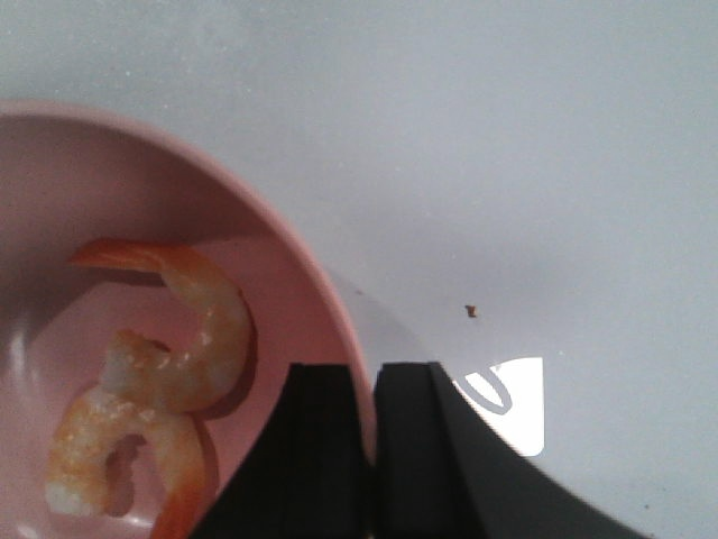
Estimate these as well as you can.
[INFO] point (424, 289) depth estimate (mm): 170
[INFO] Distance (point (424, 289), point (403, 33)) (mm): 76
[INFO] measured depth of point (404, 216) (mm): 168
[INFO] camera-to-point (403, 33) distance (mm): 164
